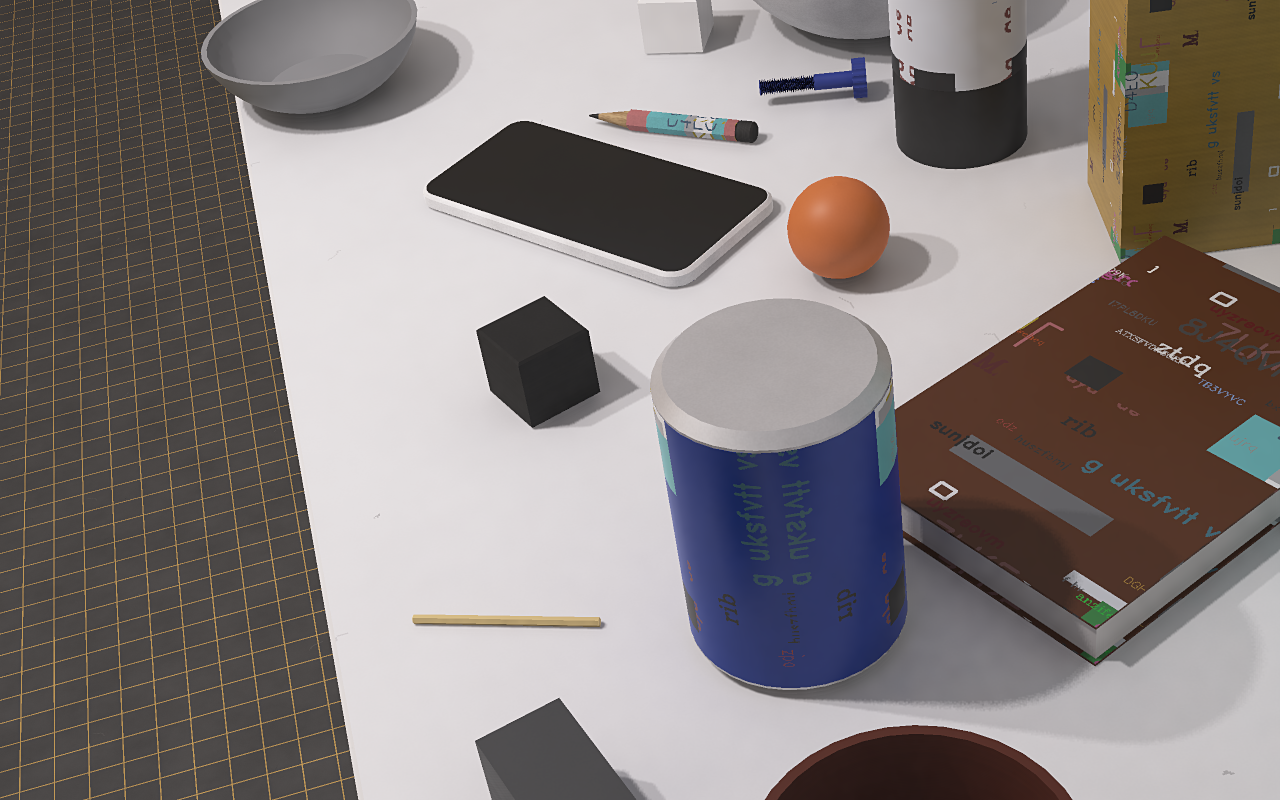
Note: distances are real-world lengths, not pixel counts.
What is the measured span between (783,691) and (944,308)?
21.5 cm

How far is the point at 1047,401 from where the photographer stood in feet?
2.208

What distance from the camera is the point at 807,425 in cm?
53.7

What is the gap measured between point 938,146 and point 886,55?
11.2 centimetres

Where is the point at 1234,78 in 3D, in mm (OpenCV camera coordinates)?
(229, -124, 710)

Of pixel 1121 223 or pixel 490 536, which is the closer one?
pixel 490 536

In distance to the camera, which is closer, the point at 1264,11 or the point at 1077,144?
the point at 1264,11

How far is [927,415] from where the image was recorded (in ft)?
2.218

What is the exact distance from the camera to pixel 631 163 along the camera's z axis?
2.831 ft

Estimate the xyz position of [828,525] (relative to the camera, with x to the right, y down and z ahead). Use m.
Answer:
(0.057, 0.038, 0.557)

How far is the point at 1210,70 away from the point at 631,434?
0.262m

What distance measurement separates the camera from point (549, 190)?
33.62 inches

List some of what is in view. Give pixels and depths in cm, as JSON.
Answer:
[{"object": "ball", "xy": [838, 227], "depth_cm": 75.2}, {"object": "can", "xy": [784, 490], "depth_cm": 54.5}]

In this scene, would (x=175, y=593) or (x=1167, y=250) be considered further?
(x=175, y=593)

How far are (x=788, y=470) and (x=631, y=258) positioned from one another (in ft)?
0.907

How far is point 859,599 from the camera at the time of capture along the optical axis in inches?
22.89

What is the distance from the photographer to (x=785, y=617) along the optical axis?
0.578 meters

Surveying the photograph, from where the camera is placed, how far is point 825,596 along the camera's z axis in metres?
0.574
